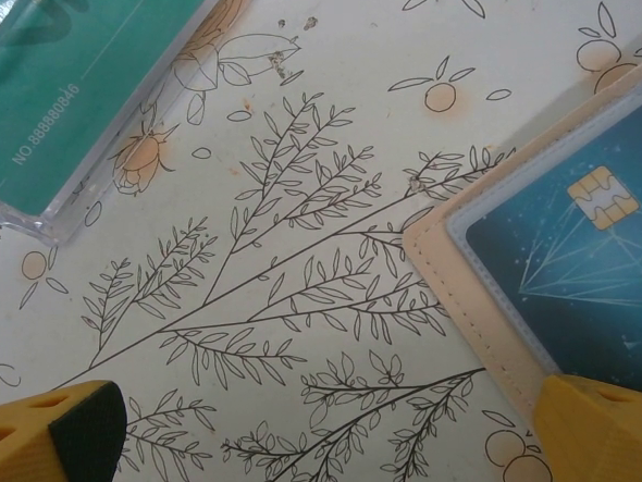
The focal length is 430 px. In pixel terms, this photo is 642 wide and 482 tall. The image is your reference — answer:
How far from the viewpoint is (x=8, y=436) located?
0.228ft

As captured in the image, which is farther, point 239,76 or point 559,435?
point 239,76

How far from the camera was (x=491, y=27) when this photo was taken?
114 mm

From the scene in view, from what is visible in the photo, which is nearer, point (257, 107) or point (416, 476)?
point (416, 476)

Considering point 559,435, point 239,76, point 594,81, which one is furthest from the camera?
point 239,76

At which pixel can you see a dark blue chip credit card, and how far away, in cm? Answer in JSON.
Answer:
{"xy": [587, 264], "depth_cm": 9.3}

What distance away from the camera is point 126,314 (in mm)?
125

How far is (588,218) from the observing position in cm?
9.5

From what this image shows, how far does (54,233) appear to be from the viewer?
0.426 feet

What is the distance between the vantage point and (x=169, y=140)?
0.131 m

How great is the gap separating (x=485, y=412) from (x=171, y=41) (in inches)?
5.15

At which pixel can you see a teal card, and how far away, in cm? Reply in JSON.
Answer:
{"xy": [76, 77], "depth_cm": 11.7}

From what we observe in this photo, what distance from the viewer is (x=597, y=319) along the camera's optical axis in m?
0.091

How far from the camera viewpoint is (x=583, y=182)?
9.6 cm

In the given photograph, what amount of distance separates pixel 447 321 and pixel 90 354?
0.102 m

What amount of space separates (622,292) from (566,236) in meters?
0.016

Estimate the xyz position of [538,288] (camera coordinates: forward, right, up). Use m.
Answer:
(0.095, 0.049, -0.011)

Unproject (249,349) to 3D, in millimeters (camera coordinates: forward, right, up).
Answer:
(115, -19, -29)

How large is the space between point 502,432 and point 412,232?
51mm
